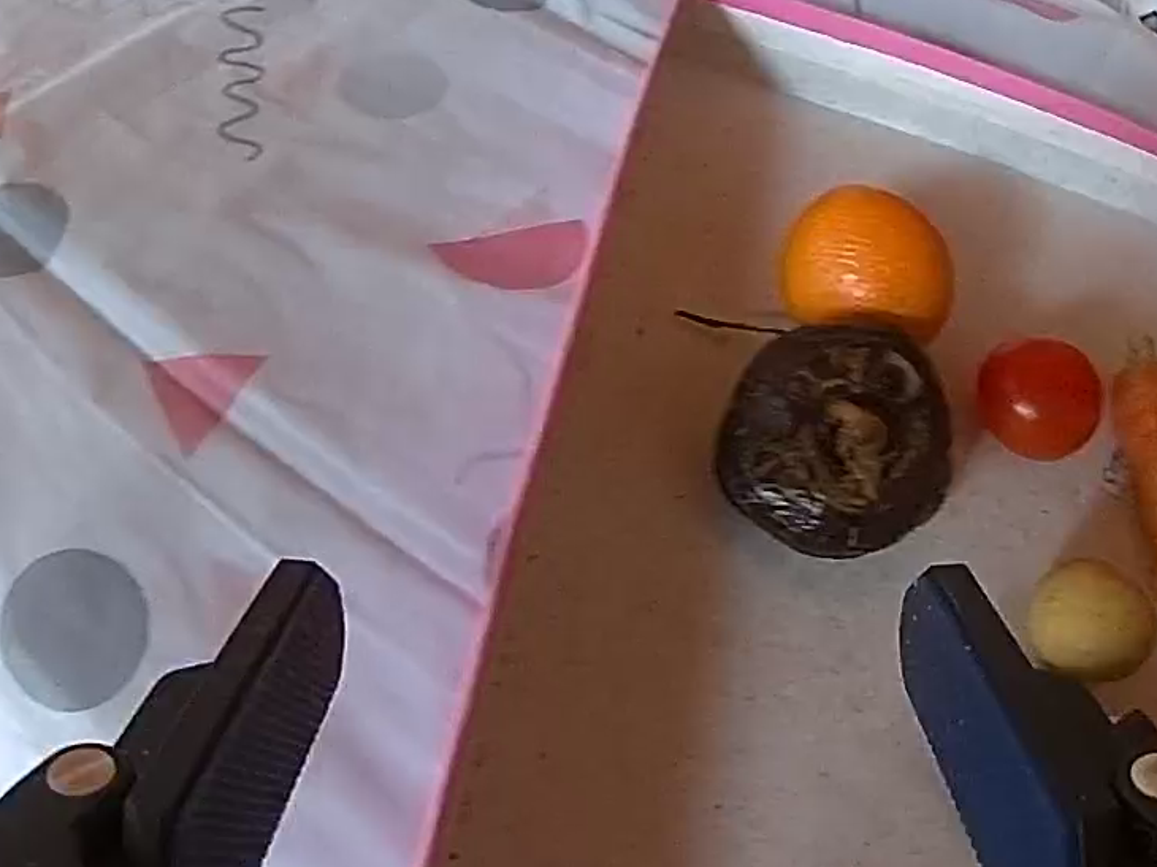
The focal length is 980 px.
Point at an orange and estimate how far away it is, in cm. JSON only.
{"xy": [859, 251], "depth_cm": 19.5}
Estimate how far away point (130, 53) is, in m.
0.24
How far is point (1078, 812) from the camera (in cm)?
6.7
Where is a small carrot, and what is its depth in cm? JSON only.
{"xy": [1149, 395], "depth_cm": 21.3}
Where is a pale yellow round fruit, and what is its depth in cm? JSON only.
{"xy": [1088, 623], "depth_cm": 16.6}
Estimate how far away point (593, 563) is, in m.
0.17
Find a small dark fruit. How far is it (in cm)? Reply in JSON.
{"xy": [832, 452], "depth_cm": 17.1}
